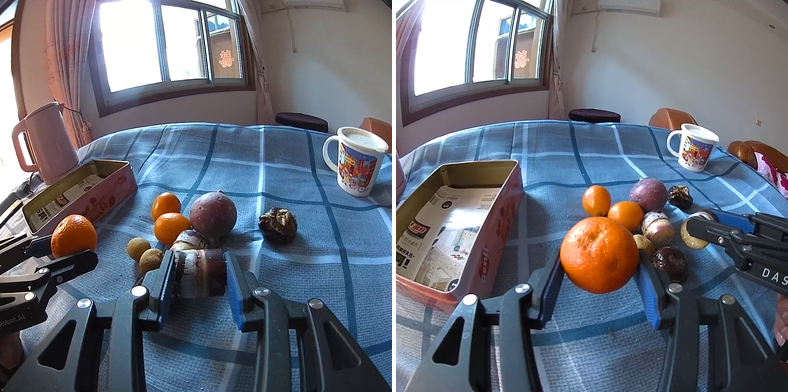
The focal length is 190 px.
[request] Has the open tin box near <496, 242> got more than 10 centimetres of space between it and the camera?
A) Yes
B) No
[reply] A
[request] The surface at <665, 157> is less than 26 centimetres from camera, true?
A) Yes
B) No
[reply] B
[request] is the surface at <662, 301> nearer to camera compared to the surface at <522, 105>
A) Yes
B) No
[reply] A
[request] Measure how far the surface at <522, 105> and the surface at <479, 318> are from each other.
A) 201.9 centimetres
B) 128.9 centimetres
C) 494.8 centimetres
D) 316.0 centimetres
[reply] A
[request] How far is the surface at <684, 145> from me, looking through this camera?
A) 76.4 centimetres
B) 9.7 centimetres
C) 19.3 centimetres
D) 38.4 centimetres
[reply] D
